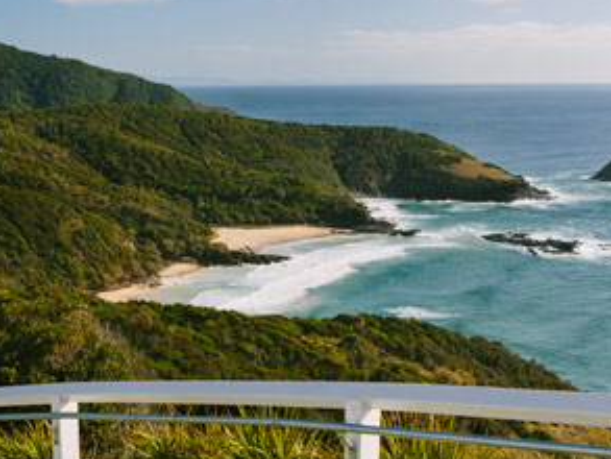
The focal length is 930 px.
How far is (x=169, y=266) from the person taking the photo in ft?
247

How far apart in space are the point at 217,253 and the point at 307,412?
6979 centimetres

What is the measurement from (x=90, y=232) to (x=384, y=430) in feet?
233

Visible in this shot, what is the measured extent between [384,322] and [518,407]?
42.6 m

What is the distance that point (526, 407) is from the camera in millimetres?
3481

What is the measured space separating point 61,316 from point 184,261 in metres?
56.8

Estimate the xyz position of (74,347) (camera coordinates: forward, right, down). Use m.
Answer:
(15.92, -4.07, 2.07)

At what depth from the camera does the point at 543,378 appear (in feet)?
133

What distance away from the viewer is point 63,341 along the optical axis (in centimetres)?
1592

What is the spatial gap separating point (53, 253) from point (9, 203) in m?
7.79

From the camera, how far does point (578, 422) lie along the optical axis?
11.0ft

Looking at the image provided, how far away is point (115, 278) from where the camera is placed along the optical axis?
223 ft

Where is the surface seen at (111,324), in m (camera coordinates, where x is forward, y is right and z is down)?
(33.80, -7.20, 3.51)

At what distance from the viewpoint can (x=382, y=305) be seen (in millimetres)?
57568

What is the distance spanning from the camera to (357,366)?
38.9 meters

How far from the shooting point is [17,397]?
4893 mm

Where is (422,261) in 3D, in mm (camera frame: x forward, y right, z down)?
(73339, 8740, 2578)

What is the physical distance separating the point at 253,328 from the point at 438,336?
9528mm
